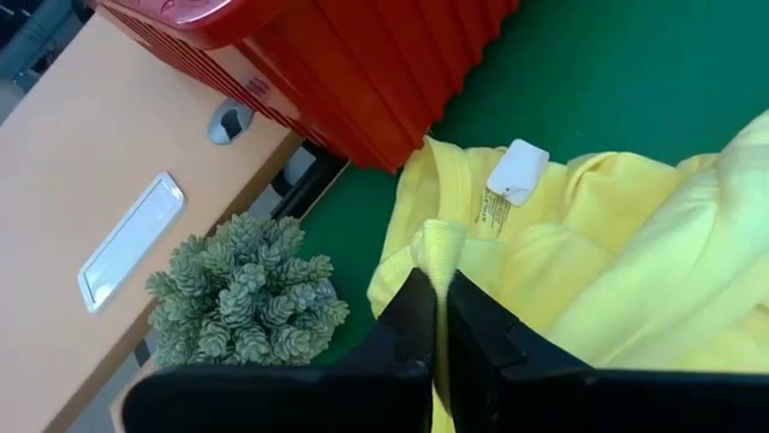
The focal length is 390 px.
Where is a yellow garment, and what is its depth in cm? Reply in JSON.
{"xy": [639, 298], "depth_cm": 20.4}
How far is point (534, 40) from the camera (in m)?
0.372
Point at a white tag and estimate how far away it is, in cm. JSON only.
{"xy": [519, 168], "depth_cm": 29.9}
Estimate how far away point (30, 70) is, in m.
2.189
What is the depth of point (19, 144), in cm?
72.8
